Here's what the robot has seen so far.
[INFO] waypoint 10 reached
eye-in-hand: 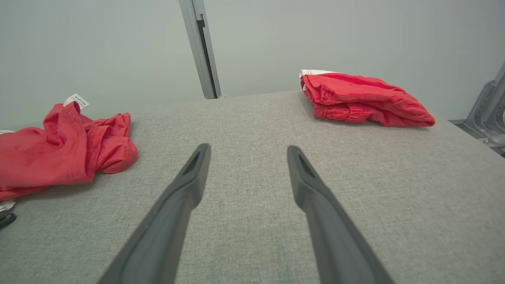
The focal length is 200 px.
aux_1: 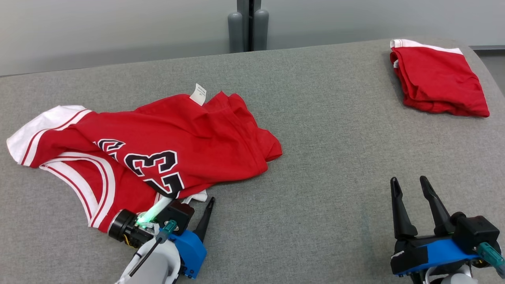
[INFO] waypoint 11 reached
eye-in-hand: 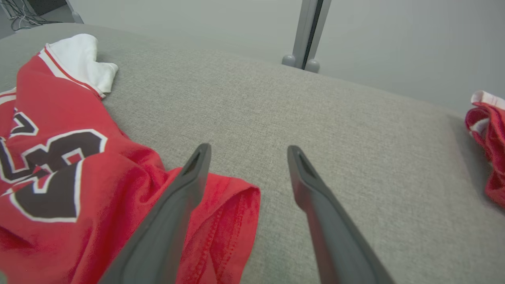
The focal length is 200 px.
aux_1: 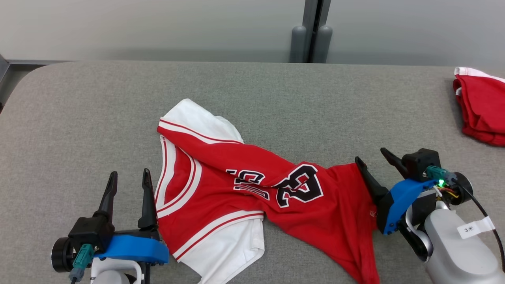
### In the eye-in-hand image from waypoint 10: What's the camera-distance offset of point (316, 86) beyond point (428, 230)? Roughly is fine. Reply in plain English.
Along the depth axis, point (316, 86) lies beyond point (428, 230) by 124 millimetres.

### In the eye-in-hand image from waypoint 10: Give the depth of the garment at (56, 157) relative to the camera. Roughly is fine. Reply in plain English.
Measured from the camera, the garment at (56, 157) is 212 millimetres away.

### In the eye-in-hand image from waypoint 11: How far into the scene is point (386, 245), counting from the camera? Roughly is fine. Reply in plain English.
The distance from the camera to point (386, 245) is 136 millimetres.

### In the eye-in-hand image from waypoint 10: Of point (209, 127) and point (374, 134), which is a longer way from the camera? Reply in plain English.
Between point (374, 134) and point (209, 127), the one that lies farther from the camera is point (209, 127).

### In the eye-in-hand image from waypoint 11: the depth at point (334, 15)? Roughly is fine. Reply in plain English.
The camera sees point (334, 15) at a depth of 444 millimetres.

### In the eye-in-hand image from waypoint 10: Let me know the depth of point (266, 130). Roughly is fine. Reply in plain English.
Point (266, 130) lies at roughly 273 millimetres from the camera.

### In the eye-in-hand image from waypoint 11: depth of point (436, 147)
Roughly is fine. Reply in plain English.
Point (436, 147) is at a depth of 199 millimetres.

